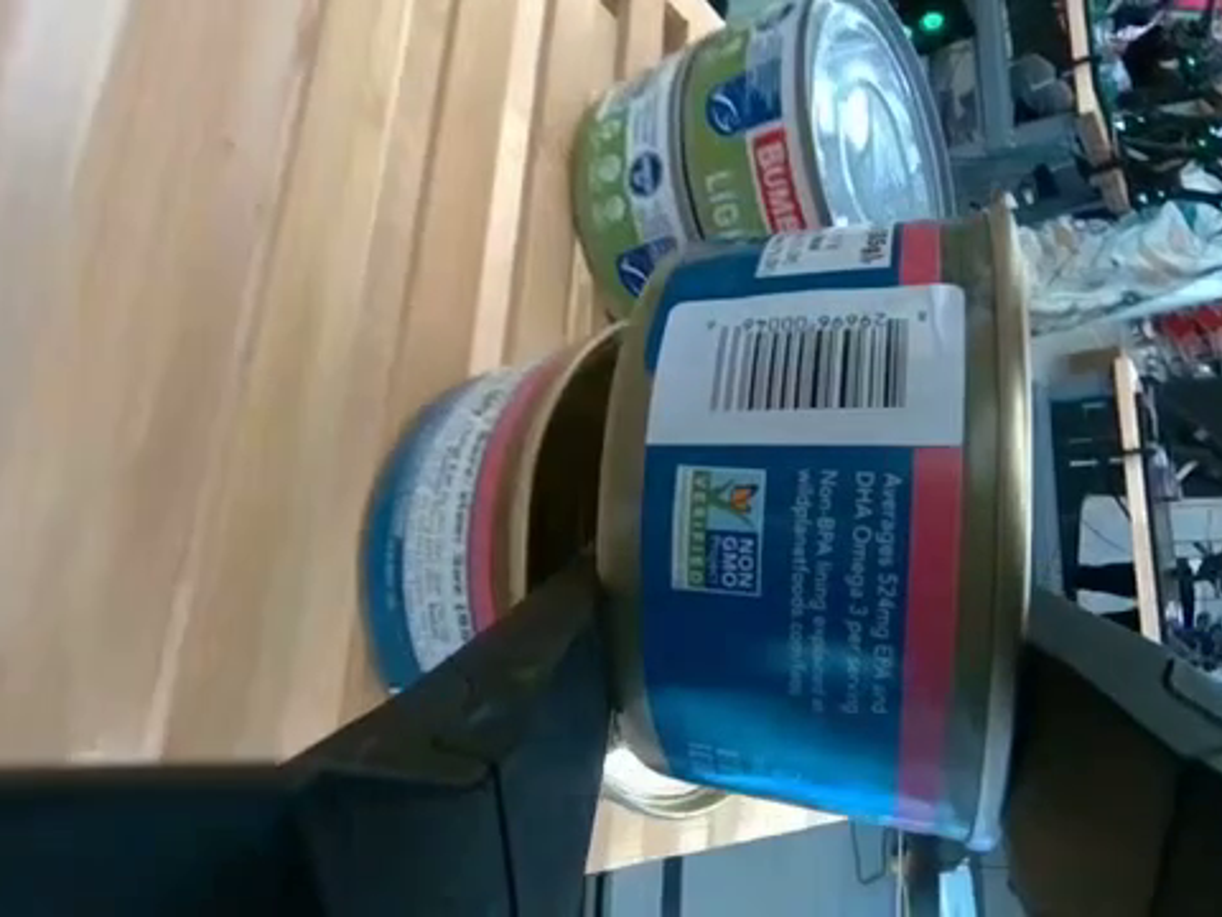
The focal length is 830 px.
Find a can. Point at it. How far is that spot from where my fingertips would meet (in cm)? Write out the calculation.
Where the fingertips would meet: pixel (763, 596), depth ≈ 10.9 cm
Can: pixel (818, 467), depth ≈ 8.3 cm
Forward = object depth − fingertip depth = 8.3 − 10.9 = -2.6 cm
Right of the fingertips ≈ 0.3 cm
Down from the fingertips ≈ -1.7 cm
Distance = √(forward² + right² + down²) = √((-2.6)² + 0.3² + (-1.7)²) = 3.1 cm
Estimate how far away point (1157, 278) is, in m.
3.17
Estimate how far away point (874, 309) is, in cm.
8.8
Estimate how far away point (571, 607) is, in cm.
8.7
